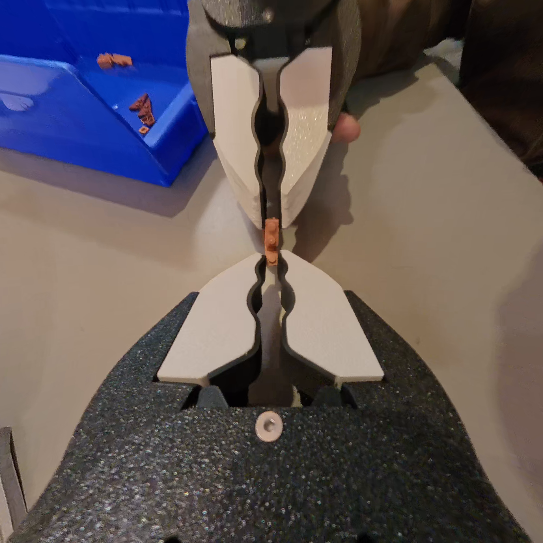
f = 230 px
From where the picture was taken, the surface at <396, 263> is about 17 centimetres away.
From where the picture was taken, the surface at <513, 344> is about 14 centimetres away.
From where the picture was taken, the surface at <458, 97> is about 23 centimetres away.
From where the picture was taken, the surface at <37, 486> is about 13 centimetres away.
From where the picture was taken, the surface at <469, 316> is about 15 centimetres away.
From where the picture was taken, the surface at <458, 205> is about 18 centimetres away.
